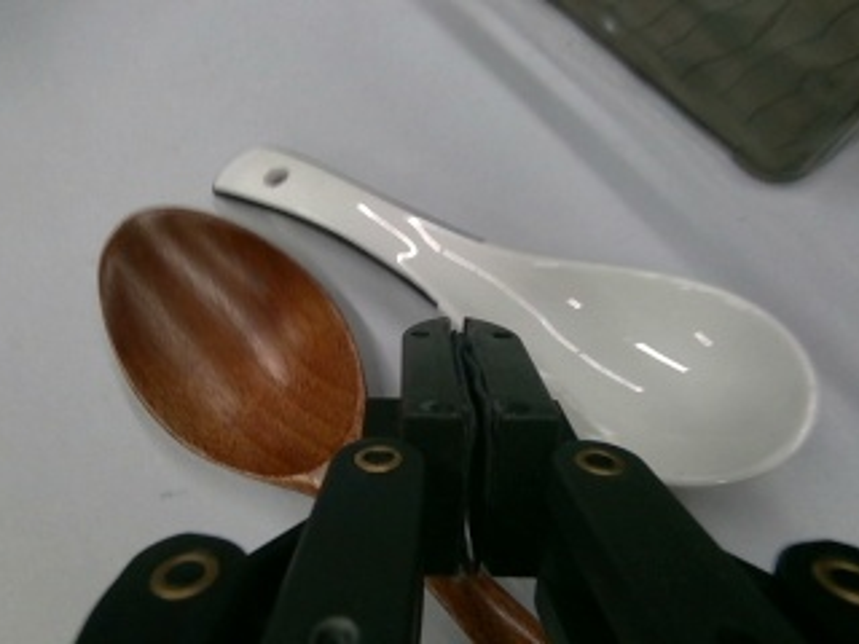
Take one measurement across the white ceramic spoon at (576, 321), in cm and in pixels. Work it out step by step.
Physical size ≈ 12.9 cm
Edge pixels: (253, 150), (801, 441)
Apparent size = √((801 − 253)² + (441 − 150)²) = 620 px
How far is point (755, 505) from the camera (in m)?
0.112
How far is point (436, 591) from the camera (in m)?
0.088
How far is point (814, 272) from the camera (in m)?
0.131
